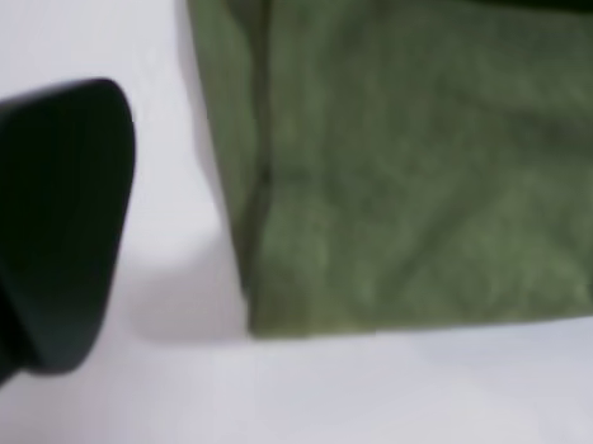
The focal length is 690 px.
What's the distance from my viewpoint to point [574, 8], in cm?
21.8 cm

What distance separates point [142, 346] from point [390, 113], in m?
0.105 m

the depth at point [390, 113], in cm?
22.1 cm

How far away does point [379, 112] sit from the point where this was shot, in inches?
8.8 in

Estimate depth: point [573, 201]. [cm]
20.0 cm

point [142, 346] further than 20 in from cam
No

